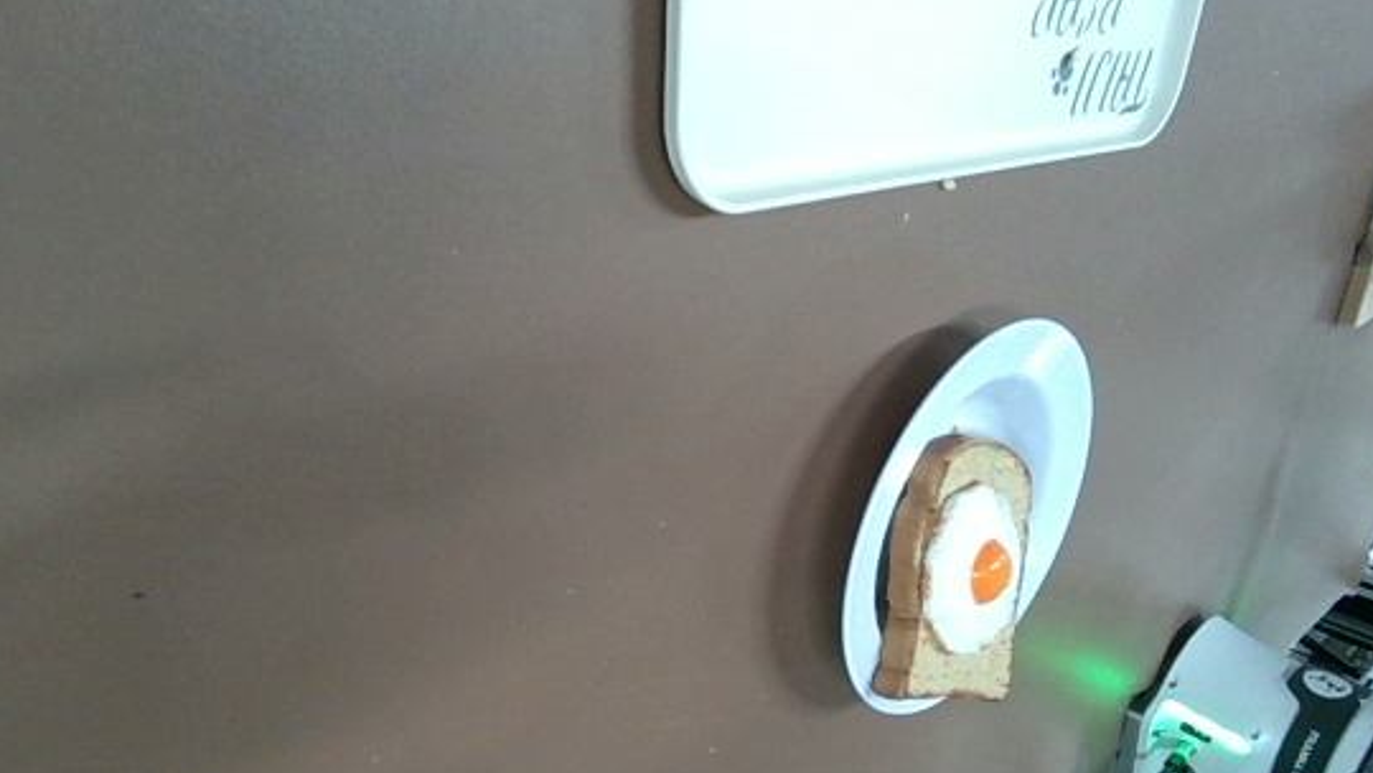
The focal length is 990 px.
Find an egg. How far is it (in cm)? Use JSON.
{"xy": [975, 555], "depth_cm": 50.6}
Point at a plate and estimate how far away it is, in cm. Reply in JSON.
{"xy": [1020, 390], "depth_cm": 51.6}
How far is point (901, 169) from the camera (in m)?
0.420
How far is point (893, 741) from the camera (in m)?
0.625
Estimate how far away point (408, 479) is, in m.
0.322
